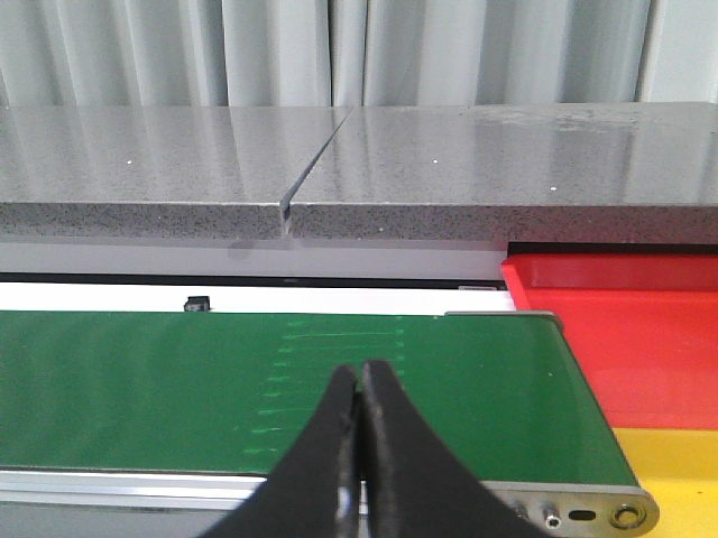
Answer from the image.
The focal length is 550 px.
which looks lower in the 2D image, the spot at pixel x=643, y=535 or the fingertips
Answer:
the spot at pixel x=643, y=535
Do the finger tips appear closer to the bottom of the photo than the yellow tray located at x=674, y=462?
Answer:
no
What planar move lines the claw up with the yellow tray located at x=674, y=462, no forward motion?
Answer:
right 18.5 cm and down 16.0 cm
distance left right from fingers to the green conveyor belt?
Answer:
left 13.2 cm
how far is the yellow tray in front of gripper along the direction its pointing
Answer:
17.0 cm
